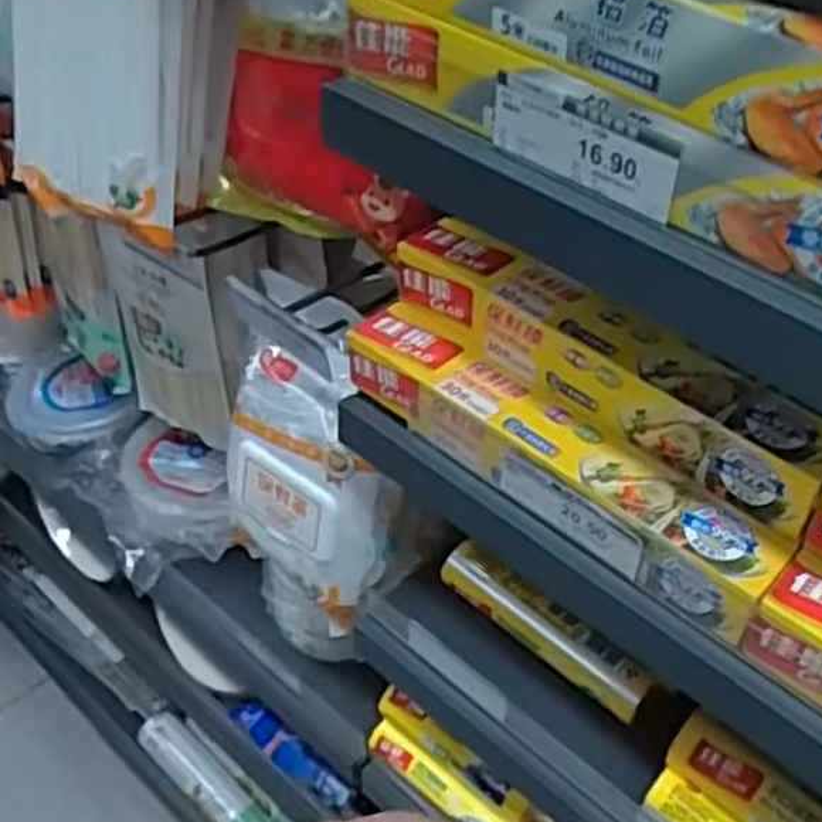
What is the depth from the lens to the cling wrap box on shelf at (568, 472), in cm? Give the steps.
Edge pixels: (349, 332), (759, 601)
Real span across the line of sight ≈ 30.8 cm
Apparent span = √((759 - 349)² + (601 - 332)²) = 490 px
Focal length ≈ 950 px
Depth = focal length × real span / apparent span = 950 × 30.8 / 490 = 59.7 cm
